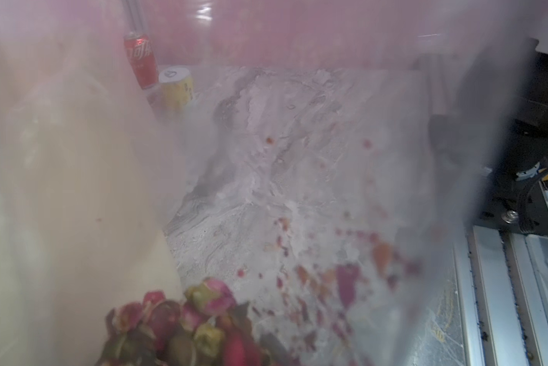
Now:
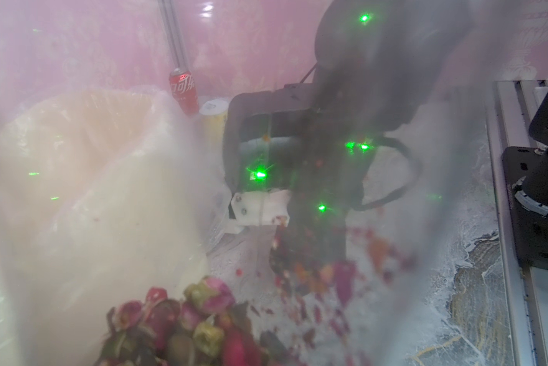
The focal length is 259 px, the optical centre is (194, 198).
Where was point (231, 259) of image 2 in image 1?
[195, 237]
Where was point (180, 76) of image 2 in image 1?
[136, 40]
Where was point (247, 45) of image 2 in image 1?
[209, 7]
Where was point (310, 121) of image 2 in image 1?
moved
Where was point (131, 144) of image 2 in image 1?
[39, 89]
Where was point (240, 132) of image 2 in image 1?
moved
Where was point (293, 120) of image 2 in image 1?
moved
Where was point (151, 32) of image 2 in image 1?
out of view
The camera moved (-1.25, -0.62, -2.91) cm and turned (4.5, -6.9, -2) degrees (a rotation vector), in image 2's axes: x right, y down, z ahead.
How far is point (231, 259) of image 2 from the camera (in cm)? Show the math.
Same point in image 1: (195, 237)
Lens distortion: small
Corrected for the turn = (195, 237) rotated by (-4.5, 6.9, 2) degrees = (225, 259)
Parallax in x = 225 − 231 = -6 px, too small to triangulate
Depth by eye ≈ 38.7 cm
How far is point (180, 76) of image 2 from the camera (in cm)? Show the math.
Same point in image 1: (136, 40)
Lens distortion: small, but non-square pixels can throw off triangulation
Depth by eye ≈ 67.0 cm
